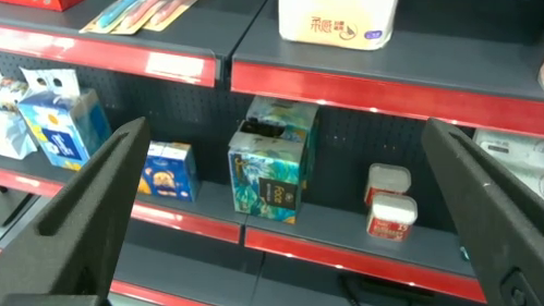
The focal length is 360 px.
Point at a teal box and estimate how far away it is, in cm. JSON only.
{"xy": [67, 120], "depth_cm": 71.3}
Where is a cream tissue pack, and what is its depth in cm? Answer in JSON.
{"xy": [335, 11], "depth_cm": 46.9}
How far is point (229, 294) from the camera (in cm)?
96.6
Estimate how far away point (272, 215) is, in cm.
73.7
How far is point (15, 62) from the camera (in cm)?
97.6
